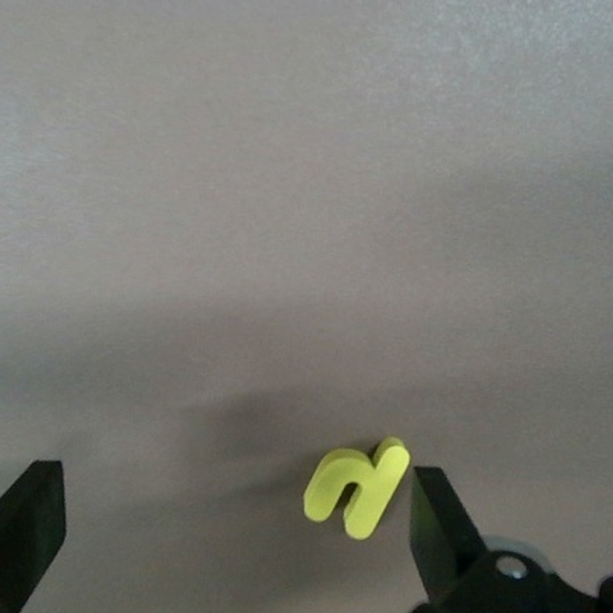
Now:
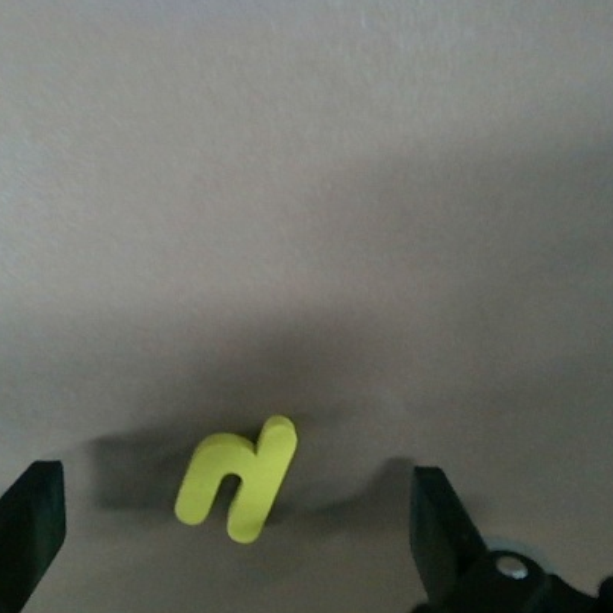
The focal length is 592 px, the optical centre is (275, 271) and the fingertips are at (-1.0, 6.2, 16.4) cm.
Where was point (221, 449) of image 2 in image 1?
[345, 462]
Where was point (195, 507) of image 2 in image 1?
[321, 507]
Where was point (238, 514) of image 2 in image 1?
[355, 515]
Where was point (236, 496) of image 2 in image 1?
[354, 500]
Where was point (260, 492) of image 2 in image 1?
[376, 498]
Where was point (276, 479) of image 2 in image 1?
[390, 489]
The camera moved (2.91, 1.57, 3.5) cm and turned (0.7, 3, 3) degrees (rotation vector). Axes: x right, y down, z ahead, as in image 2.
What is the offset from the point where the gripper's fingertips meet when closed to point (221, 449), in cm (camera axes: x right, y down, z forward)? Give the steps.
Match in image 1: (345, 462)
Lens distortion: small
With the camera's turn undone = (345, 462) rotated by (-0.7, -3, -3) degrees = (324, 466)
Shift in x = 324 - 221 = 103 px
Pixels from centre = 324 - 275 = 49 px
Depth = (focal length * move right - pixels from centre * move ahead) / shift = (592 * 2.91 - 49 * 3.5) / 103 = (1722.72 - 171.5) / 103 = 1551.22 / 103 = 15.1 cm
Right of the camera = (x - centre x) * depth / focal length = (221 - 275) * 15.1 / 592 = -1.4 cm
Down from the camera = (y - centre y) * depth / focal length = (449 - 271) * 15.1 / 592 = 4.5 cm
From the fingertips = (right, down, depth) - fingertips = (-1.4, 4.5, 15.1) - (-1.0, 6.2, 16.4) = (-0.4, -1.7, -1.3) cm
If I closed now, would that point be between the fingertips? no
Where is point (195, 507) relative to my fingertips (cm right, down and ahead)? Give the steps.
Match in image 1: (321, 507)
Lens distortion: small
With the camera's turn undone = (321, 507) rotated by (-0.7, -3, -3) degrees = (303, 513)
Shift in x = 303 - 195 = 108 px
Pixels from centre = 303 - 275 = 28 px
Depth = (focal length * move right - pixels from centre * move ahead) / shift = (592 * 2.91 - 28 * 3.5) / 108 = (1722.72 - 98) / 108 = 1624.72 / 108 = 15.0 cm
Right of the camera = (x - centre x) * depth / focal length = (195 - 275) * 15.0 / 592 = -2.0 cm
Down from the camera = (y - centre y) * depth / focal length = (507 - 271) * 15.0 / 592 = 6.0 cm
From the fingertips = (right, down, depth) - fingertips = (-2.0, 6.0, 15.0) - (-1.0, 6.2, 16.4) = (-1.0, -0.2, -1.4) cm
If I closed now, would that point be between the fingertips? yes
